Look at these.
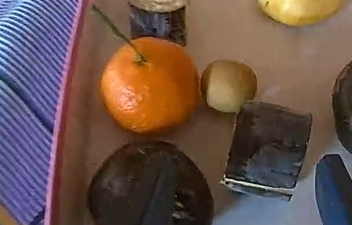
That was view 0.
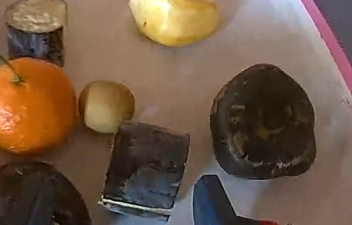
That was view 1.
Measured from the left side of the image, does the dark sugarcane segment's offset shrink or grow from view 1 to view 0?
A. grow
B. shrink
A.

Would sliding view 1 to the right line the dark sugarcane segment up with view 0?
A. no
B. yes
B.

